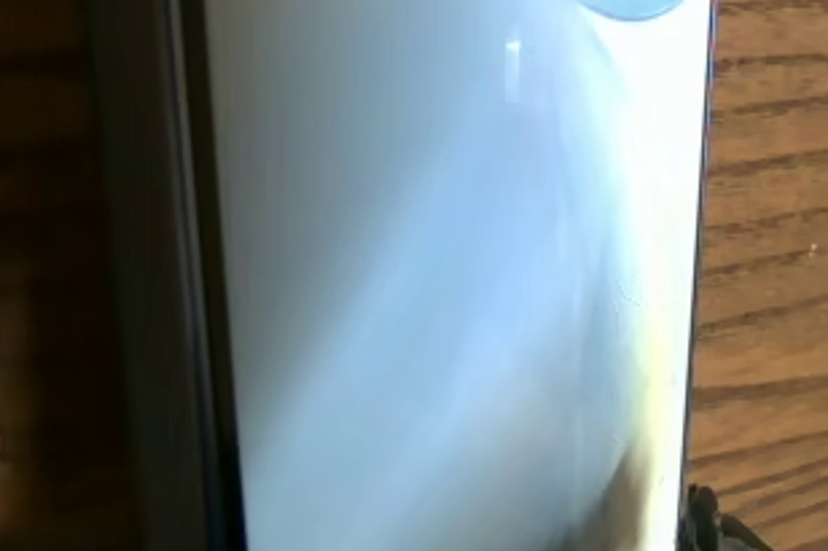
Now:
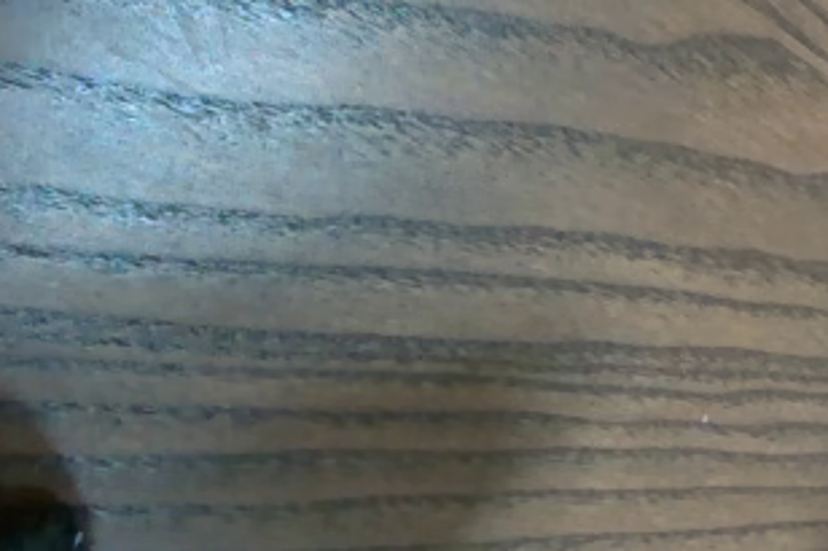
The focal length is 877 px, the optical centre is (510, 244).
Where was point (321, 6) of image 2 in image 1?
out of view
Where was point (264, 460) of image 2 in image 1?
out of view
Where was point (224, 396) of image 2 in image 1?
out of view
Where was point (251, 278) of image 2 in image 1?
out of view
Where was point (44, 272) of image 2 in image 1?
out of view
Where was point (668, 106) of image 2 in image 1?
out of view
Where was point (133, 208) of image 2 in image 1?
out of view
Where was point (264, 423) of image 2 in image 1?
out of view
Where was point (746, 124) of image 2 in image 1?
out of view
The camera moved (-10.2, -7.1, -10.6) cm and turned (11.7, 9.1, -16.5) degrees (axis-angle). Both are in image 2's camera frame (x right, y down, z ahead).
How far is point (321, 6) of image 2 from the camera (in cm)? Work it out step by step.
Match in image 1: out of view, so can't triangulate
Estimated depth ≈ 10.1 cm
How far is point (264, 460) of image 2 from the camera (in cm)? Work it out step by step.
Match in image 1: out of view, so can't triangulate
Estimated depth ≈ 10.9 cm
